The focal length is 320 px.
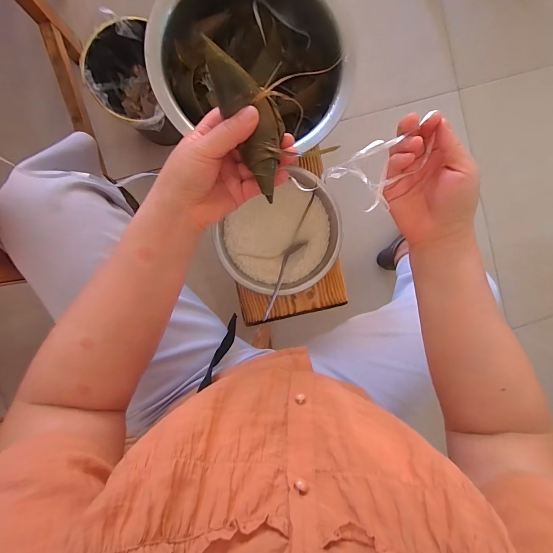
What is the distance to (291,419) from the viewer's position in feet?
0.970

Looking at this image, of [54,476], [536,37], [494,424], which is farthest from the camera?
[536,37]

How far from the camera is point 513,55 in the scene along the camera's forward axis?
1150mm

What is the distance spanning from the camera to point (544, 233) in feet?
5.253

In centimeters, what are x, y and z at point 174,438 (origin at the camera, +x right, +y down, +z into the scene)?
(-7.3, 11.5, 22.8)

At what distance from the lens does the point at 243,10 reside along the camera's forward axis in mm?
457

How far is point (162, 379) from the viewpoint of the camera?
1.375 ft

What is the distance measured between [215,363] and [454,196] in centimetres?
33.7

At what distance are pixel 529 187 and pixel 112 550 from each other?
203.2cm

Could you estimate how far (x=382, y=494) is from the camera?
233mm

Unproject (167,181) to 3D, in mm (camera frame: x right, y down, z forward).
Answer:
(-90, -78, 266)

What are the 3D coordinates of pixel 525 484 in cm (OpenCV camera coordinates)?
(19.6, 16.4, 24.8)

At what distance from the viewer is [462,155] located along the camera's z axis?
11.01 inches

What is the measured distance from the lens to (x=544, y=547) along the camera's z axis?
0.201 metres

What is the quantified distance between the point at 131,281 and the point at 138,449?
0.127 meters

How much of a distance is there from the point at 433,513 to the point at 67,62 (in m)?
1.016

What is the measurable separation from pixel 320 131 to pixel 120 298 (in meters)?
0.319

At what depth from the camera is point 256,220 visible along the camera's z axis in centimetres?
51.5

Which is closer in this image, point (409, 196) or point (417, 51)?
point (409, 196)

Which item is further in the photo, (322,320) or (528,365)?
(322,320)

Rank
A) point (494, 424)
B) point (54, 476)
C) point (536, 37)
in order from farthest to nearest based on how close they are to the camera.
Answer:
point (536, 37) > point (494, 424) > point (54, 476)

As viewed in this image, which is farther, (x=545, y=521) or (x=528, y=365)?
(x=528, y=365)

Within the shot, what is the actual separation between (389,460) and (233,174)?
11.38 inches
